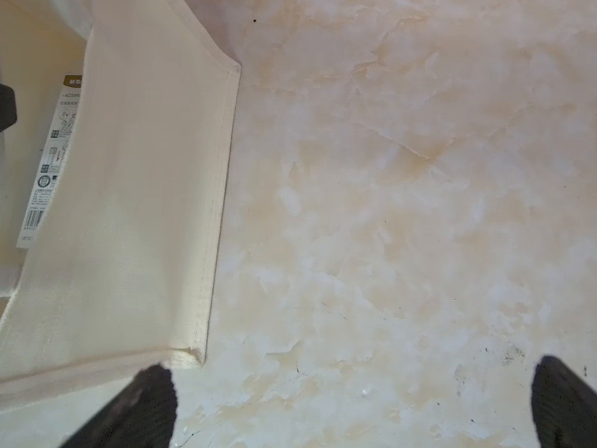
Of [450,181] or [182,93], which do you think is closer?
[182,93]

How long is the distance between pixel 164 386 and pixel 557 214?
1.040 ft

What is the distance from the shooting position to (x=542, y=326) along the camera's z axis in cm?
29.2

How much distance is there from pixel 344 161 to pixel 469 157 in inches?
4.25

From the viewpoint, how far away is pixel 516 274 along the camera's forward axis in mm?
300

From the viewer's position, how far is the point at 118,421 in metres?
0.087

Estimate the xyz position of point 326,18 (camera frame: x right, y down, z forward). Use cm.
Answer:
(2.7, -18.7, 36.1)

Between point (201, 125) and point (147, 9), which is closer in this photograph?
point (147, 9)

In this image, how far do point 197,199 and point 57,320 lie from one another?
12.9 cm

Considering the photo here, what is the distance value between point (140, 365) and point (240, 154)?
0.163 meters

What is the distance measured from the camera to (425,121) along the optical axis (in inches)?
12.96

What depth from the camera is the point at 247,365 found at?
0.318 metres

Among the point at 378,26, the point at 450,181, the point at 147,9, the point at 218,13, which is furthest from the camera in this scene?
the point at 218,13

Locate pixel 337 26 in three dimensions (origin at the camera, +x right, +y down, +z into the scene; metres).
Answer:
(0.037, -0.178, 0.357)

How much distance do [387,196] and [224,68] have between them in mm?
183

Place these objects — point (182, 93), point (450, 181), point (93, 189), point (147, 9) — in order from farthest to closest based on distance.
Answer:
point (450, 181), point (182, 93), point (147, 9), point (93, 189)

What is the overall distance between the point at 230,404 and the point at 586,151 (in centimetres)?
34.3

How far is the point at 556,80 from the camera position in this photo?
0.316 meters

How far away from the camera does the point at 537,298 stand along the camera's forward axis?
295 millimetres

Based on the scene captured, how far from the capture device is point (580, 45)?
31.7 cm

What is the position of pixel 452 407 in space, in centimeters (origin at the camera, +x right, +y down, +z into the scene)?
(11.4, 12.3, 29.3)

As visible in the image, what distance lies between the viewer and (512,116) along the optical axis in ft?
1.042

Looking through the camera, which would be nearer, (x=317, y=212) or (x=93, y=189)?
(x=93, y=189)
